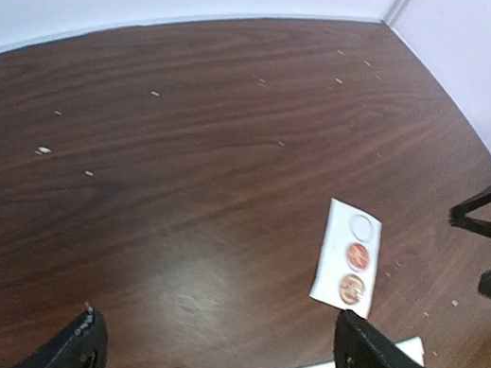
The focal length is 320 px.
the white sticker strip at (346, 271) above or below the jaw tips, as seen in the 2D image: above
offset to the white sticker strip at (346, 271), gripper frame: right 12.7 centimeters, down 13.0 centimeters, forward 15.9 centimeters
